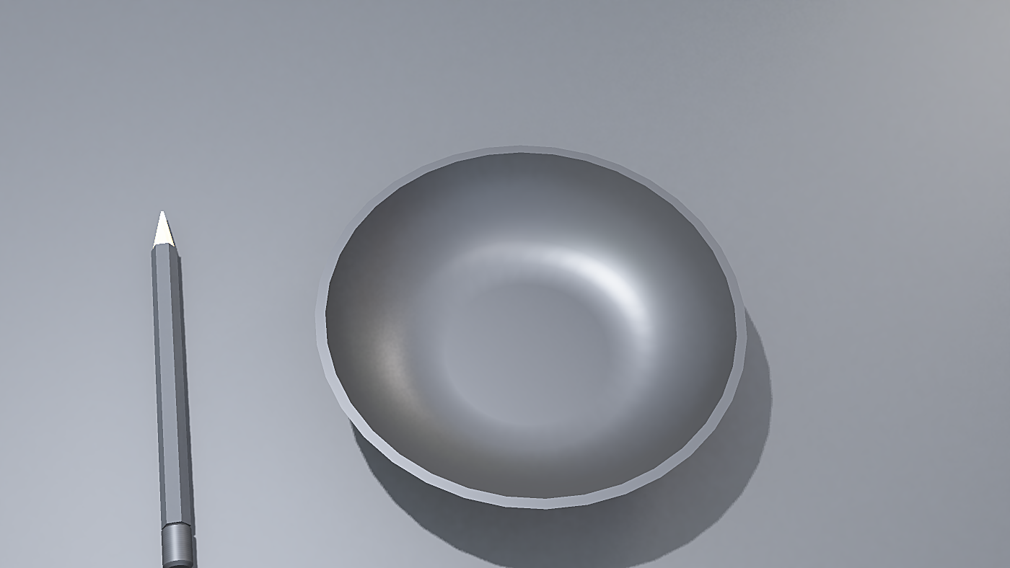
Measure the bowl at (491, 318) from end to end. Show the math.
Physical size ≈ 12.5 cm
Edge pixels: (319, 285), (742, 368)
Apparent size = √((742 − 319)² + (368 − 285)²) = 431 px
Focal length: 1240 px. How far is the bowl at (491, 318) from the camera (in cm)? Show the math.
Depth = focal length × physical size / apparent size = 1240 × 12.5 / 431 = 36.0 cm
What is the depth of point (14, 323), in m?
0.386
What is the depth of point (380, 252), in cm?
38.7
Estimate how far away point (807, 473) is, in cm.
37.0
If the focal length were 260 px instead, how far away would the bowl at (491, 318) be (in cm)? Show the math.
Depth = focal length × physical size / apparent size = 260 × 12.5 / 431 = 7.5 cm
